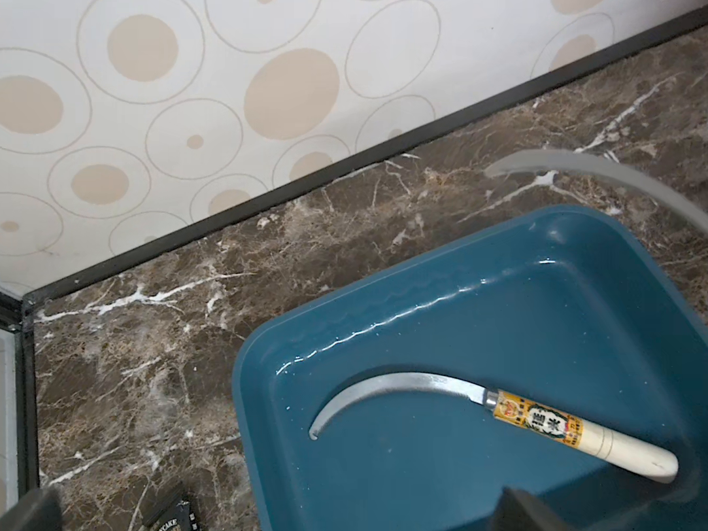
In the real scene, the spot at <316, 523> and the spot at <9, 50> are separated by 0.442 m, point to point.
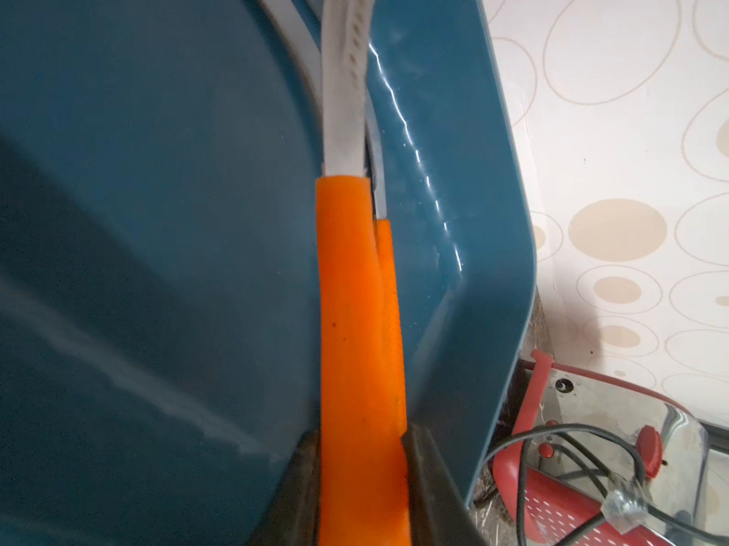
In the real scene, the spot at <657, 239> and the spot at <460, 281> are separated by 0.317 m, point to point.
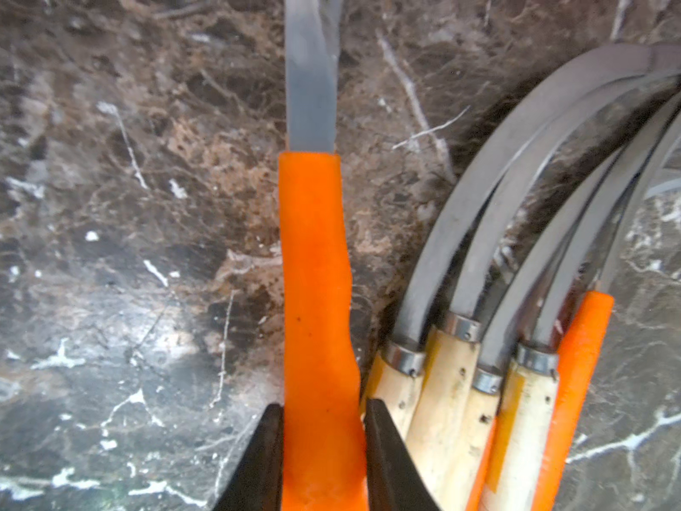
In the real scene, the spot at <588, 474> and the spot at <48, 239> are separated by 0.328 m, point to point.
